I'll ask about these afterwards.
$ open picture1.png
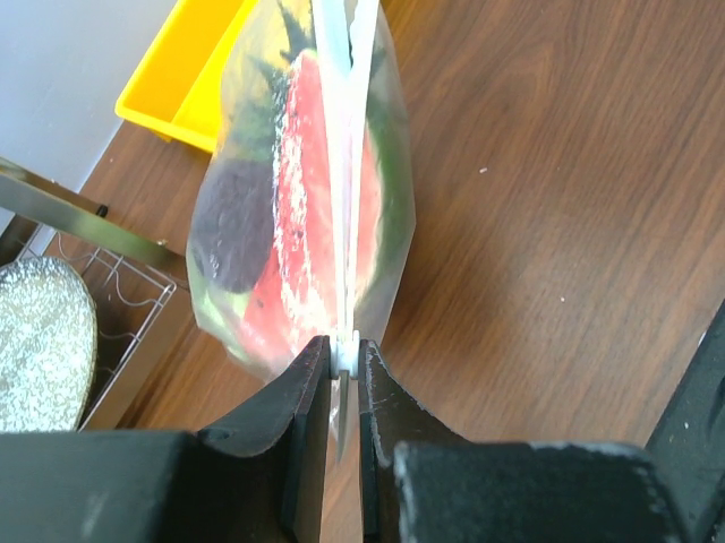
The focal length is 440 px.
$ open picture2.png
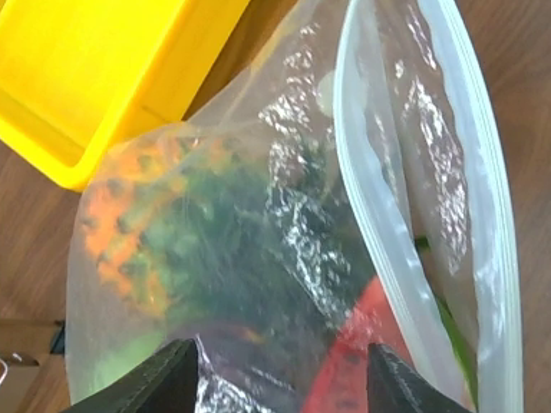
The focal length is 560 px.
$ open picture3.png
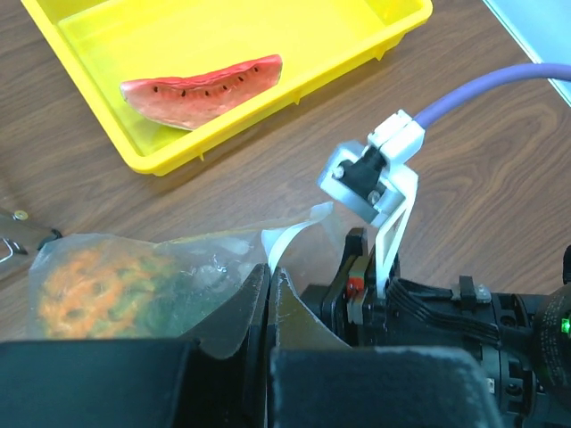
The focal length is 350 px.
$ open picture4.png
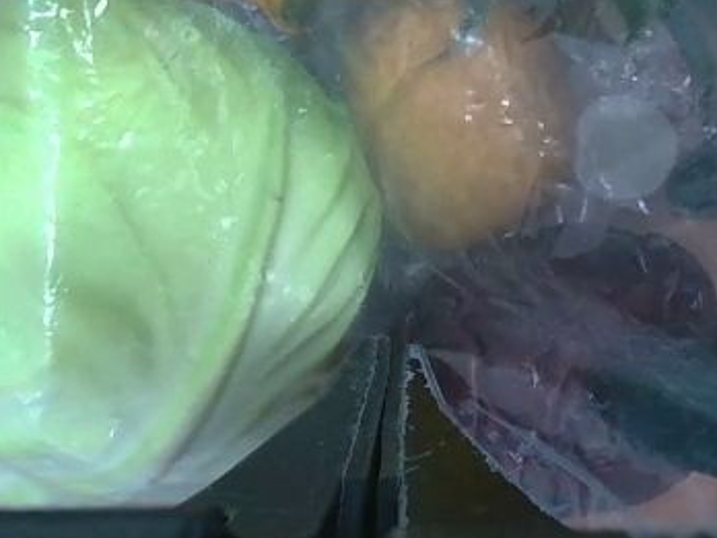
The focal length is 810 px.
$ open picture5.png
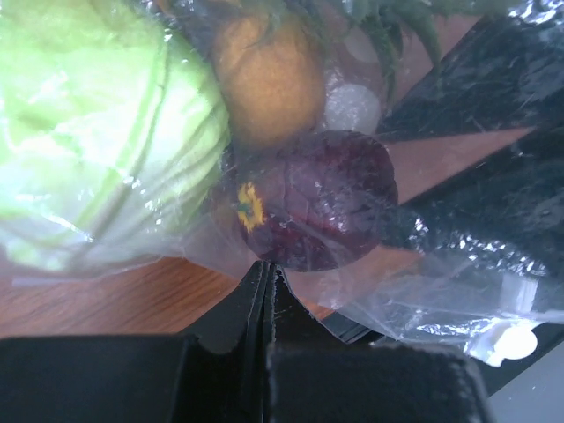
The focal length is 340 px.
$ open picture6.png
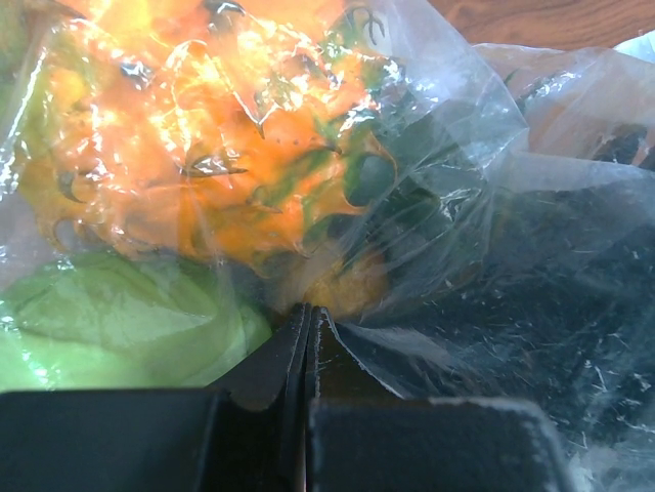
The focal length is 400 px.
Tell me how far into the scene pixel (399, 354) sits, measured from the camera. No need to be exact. approx. 0.13 m
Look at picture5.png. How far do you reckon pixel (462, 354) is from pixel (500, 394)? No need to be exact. approx. 0.35 m
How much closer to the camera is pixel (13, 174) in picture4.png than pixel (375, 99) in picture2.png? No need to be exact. 0.05 m
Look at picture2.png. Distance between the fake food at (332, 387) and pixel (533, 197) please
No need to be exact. approx. 0.16 m
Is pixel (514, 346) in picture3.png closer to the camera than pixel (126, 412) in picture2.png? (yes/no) no
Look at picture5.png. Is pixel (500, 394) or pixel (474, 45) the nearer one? pixel (474, 45)
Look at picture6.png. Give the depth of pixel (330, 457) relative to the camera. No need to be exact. approx. 0.03 m
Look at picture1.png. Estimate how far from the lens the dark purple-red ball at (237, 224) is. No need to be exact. approx. 0.20 m
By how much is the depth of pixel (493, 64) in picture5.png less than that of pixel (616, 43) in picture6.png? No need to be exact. 0.11 m
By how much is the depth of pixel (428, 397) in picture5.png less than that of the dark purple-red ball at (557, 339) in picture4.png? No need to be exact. 0.11 m
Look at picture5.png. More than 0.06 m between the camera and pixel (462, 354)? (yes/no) no
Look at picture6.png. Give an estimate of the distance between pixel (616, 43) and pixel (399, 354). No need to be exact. approx. 0.25 m
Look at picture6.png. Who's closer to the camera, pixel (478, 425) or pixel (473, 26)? pixel (478, 425)
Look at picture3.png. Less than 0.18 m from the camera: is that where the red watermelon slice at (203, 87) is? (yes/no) no
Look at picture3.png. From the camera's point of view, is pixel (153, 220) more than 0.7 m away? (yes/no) no
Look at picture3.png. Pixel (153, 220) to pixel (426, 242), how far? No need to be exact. approx. 0.29 m
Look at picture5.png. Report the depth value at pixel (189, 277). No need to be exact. approx. 0.19 m
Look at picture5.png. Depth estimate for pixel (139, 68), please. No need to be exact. approx. 0.11 m
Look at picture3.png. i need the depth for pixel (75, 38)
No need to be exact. approx. 0.38 m
